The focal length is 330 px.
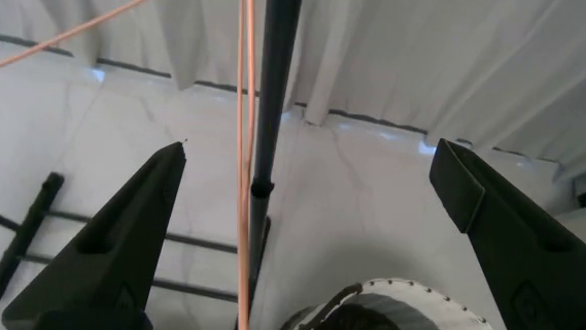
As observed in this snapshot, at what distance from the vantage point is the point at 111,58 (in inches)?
50.98

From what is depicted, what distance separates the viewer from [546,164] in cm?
141.7

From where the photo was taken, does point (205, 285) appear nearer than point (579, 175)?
Yes

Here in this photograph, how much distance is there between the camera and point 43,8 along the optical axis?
108.7cm

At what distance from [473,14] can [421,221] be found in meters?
0.70

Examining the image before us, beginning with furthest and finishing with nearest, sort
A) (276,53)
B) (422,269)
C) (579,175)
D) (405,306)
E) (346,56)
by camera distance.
(579,175), (422,269), (346,56), (405,306), (276,53)

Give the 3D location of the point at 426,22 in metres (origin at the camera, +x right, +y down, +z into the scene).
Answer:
(0.388, -0.414, 0.959)

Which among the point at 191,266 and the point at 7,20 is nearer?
the point at 191,266

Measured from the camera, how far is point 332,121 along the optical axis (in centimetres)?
135.5

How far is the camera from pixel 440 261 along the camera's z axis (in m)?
1.18

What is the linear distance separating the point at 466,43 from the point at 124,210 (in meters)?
1.10

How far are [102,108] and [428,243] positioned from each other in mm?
1316

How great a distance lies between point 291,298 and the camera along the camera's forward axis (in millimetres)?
1054

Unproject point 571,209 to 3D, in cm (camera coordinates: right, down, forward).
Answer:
(111.2, 17.9, 134.1)

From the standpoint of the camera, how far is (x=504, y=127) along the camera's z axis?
1.19m

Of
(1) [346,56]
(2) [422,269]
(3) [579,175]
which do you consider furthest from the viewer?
(3) [579,175]

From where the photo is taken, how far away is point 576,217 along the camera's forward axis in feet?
3.72

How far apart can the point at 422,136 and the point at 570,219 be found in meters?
0.57

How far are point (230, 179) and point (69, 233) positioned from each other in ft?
1.77

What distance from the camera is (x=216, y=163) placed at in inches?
47.76

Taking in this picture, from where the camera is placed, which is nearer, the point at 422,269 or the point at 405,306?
the point at 405,306

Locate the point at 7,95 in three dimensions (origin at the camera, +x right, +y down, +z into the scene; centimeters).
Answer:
(-108.8, -26.5, 121.1)

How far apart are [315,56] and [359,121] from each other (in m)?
0.39
